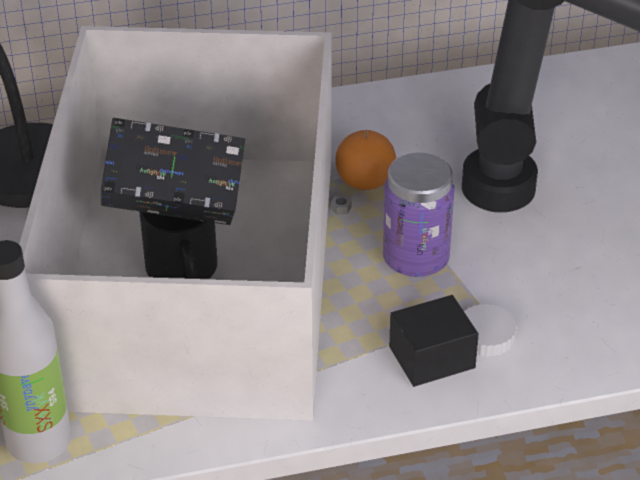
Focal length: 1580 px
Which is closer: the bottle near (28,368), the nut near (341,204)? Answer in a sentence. Of the nut near (341,204) and the bottle near (28,368), the one nearer the lens is the bottle.
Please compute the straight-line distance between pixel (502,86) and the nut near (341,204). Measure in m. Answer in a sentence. The vector from pixel (502,86) to the nut near (341,204) has a length of 0.22 metres.
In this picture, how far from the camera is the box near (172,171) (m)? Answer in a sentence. Relative to the camera, the box near (172,171) sits at a depth of 1.50 metres.
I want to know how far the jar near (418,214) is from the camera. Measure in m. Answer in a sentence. The distance between the camera and the jar near (418,214) comes out to 1.54 metres.
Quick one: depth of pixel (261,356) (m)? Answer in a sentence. The distance between the lens and pixel (261,356) is 1.41 metres.
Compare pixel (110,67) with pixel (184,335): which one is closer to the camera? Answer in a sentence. Looking at pixel (110,67) and pixel (184,335), what sits nearer the lens is pixel (184,335).
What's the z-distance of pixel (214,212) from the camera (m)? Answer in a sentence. The image puts pixel (214,212) at a depth of 1.51 metres.
